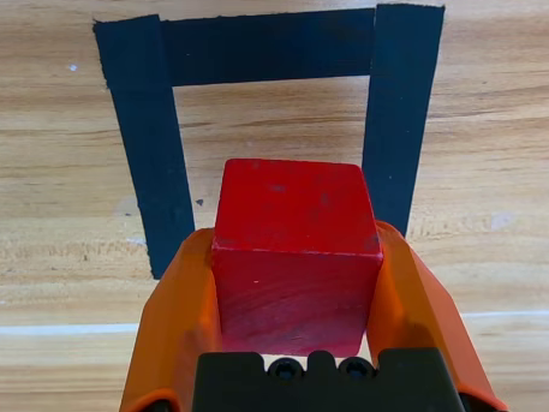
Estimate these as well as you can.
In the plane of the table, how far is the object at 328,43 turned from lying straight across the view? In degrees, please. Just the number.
2
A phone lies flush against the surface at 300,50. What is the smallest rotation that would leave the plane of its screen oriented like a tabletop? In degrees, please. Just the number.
0
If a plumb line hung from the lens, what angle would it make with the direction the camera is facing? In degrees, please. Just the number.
35
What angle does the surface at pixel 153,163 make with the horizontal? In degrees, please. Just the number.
0
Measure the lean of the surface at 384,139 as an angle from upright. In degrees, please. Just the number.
90
